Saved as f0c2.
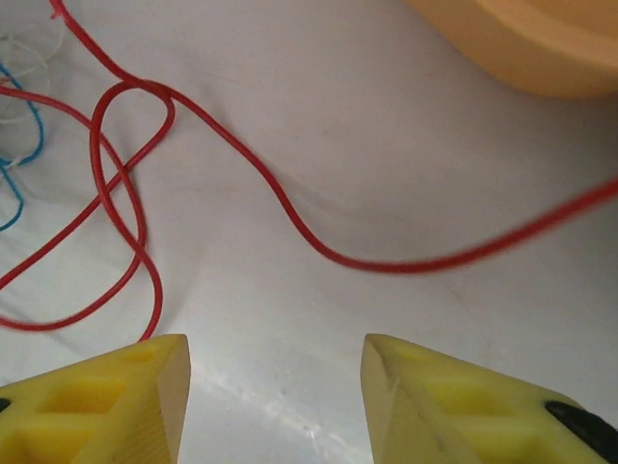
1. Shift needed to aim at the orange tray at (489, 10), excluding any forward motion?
right: 4.3 cm; up: 6.9 cm
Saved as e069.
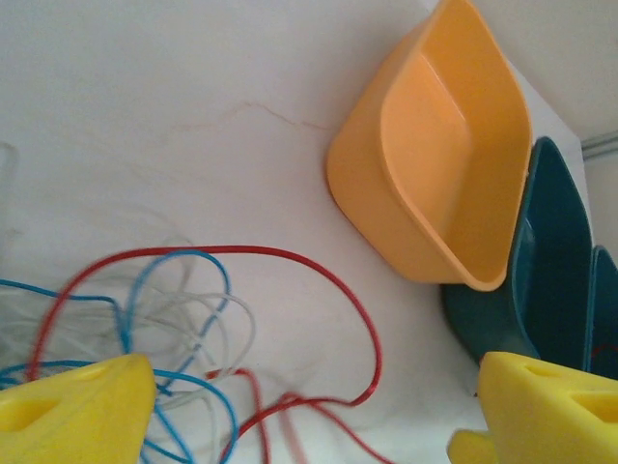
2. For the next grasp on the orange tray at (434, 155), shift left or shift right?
right
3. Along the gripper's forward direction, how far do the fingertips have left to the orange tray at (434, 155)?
29.1 cm
